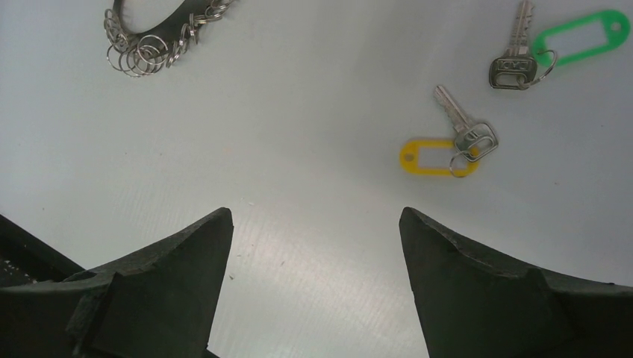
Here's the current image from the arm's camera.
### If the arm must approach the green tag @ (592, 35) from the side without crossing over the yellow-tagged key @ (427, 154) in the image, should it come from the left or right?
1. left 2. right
2.

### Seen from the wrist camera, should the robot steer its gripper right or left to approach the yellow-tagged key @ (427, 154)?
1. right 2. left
1.

